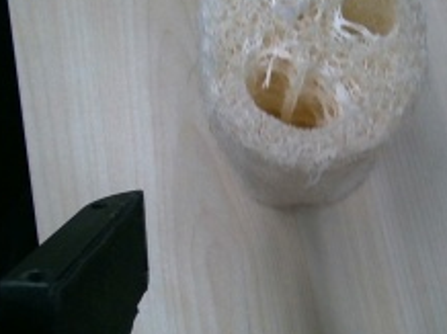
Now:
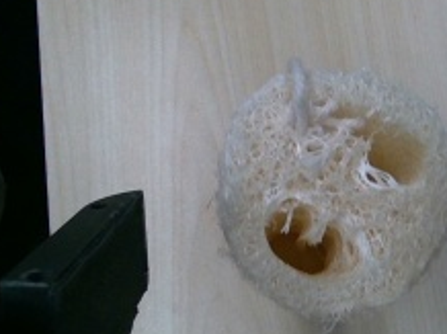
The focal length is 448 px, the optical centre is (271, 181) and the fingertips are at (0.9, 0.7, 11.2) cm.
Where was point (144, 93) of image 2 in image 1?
[117, 20]
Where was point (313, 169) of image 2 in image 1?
[288, 18]
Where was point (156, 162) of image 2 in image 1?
[133, 86]
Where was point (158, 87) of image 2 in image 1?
[131, 14]
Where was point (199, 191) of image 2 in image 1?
[179, 114]
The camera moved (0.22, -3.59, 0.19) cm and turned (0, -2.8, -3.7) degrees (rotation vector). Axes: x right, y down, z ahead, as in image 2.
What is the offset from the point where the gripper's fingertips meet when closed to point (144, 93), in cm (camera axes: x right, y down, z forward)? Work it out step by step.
Match in image 1: (117, 20)
Lens distortion: small
Without the rotation = (117, 20) rotated by (0, 2.8, 3.7) degrees = (152, 14)
Parallax in y = 14 − 93 = -79 px
Pixels from centre = 14 − 181 = -167 px
Depth = (focal length × move down − pixels from centre × move ahead) / parallax = (448 × (-3.59) − (-167) × 0.19) / (-79) = (-1608.32 − (-31.73)) / (-79) = -1576.59 / (-79) = 20.0 cm
Right of the camera = (x − centre x) × depth / focal length = (144 − 271) × 20.0 / 448 = -5.7 cm
Down from the camera = (y − centre y) × depth / focal length = (93 − 181) × 20.0 / 448 = -3.9 cm
Offset = (right, down, depth) − fingertips = (-5.7, -3.9, 20.0) − (0.9, 0.7, 11.2) = (-6.6, -4.6, 8.8) cm
Between the fingers? no
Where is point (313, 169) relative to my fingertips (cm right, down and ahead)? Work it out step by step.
Match in image 1: (288, 18)
Lens distortion: small
Without the rotation = (288, 18) rotated by (0, 2.8, 3.7) degrees = (321, 20)
Parallax in y = 20 − 169 = -149 px
Pixels from centre = 20 − 181 = -161 px
Depth = (focal length × move down − pixels from centre × move ahead) / parallax = (448 × (-3.59) − (-161) × 0.19) / (-149) = (-1608.32 − (-30.59)) / (-149) = -1577.73 / (-149) = 10.6 cm
Right of the camera = (x − centre x) × depth / focal length = (313 − 271) × 10.6 / 448 = 1.0 cm
Down from the camera = (y − centre y) × depth / focal length = (169 − 181) × 10.6 / 448 = -0.3 cm
Offset = (right, down, depth) − fingertips = (1.0, -0.3, 10.6) − (0.9, 0.7, 11.2) = (0.1, -1.0, -0.6) cm
Between the fingers? maybe
